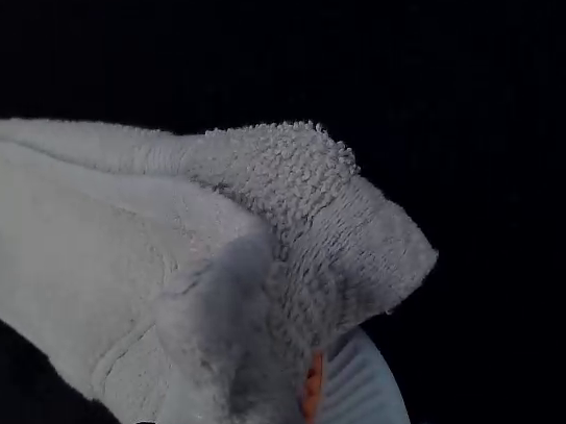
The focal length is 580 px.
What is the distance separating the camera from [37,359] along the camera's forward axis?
0.821ft

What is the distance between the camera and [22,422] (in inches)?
9.66

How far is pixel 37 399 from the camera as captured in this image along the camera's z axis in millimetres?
244

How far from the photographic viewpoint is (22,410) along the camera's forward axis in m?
0.247

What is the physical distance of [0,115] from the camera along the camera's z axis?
12.33 inches

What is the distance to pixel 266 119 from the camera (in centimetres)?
22.4

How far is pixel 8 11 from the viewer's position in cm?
35.0

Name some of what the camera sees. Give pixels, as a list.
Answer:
- towel (75, 234)
